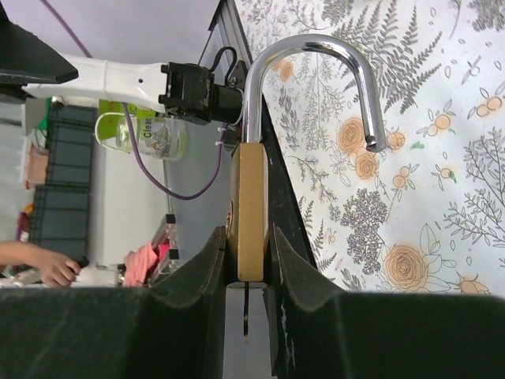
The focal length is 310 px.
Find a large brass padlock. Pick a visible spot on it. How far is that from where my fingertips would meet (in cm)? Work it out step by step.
Where the fingertips would meet: at (249, 232), depth: about 14.9 cm
Large brass padlock: at (248, 211), depth: about 10.7 cm
Forward = object depth - fingertip depth = 10.7 - 14.9 = -4.2 cm
Right of the fingertips: about 0.0 cm
Down from the fingertips: about -1.3 cm
Straight-line distance = sqrt(forward^2 + right^2 + down^2) = sqrt((-4.2)^2 + 0.0^2 + (-1.3)^2) = 4.4 cm
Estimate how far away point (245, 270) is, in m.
0.101
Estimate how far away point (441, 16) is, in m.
0.260
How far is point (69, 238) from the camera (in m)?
2.193
